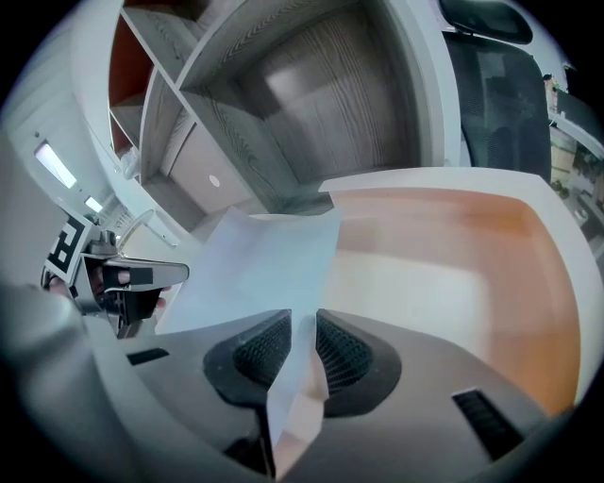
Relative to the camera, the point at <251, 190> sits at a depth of 22.3cm.
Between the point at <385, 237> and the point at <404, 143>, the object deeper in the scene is the point at <404, 143>.
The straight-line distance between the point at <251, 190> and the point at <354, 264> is 19.5cm.
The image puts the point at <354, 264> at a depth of 13.3cm.
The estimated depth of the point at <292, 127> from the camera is 23.2cm.
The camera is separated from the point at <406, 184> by 9.4cm.
